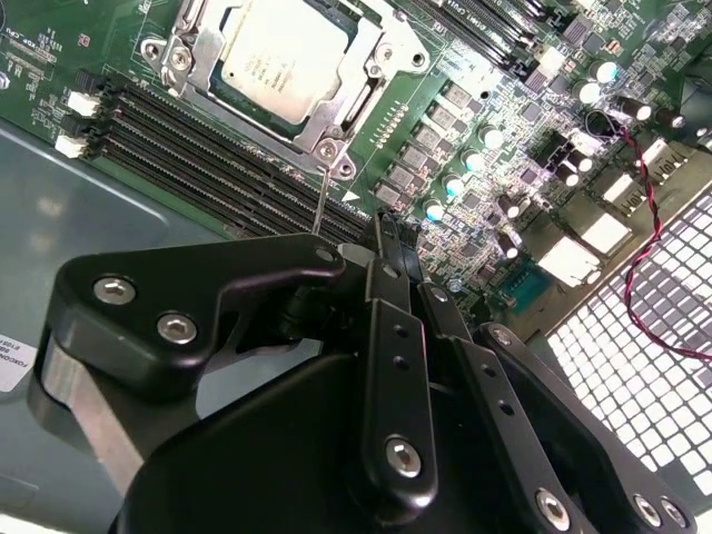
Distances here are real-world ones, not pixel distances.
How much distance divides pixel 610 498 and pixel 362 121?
157mm

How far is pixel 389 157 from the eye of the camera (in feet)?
0.658

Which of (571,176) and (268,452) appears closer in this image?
(268,452)

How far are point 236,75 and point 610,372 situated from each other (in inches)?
7.37

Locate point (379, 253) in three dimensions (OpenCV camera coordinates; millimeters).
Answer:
(8, -3, 137)

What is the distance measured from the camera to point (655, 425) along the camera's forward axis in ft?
0.469

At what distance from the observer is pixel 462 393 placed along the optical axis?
0.295ft

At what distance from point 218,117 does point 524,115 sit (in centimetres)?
13.3

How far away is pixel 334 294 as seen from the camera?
0.112 metres

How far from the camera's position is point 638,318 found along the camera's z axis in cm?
16.4

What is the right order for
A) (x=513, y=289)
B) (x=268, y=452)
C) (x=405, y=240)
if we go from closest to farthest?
(x=268, y=452) < (x=405, y=240) < (x=513, y=289)

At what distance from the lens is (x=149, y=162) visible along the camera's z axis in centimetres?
20.3

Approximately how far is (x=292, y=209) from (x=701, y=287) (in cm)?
16.7

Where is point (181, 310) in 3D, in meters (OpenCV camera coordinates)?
(-0.030, 0.008, 0.076)

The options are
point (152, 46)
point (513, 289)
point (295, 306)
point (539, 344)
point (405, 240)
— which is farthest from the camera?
point (513, 289)

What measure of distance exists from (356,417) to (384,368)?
0.012 metres

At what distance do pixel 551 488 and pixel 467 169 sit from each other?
156 millimetres

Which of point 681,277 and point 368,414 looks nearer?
point 368,414

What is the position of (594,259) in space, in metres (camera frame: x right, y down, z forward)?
(0.105, -0.002, 0.191)

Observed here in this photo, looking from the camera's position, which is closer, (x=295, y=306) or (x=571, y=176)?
(x=295, y=306)

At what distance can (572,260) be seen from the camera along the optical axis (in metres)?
0.192

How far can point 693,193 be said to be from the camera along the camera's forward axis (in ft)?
0.562

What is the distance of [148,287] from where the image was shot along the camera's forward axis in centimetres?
7.7
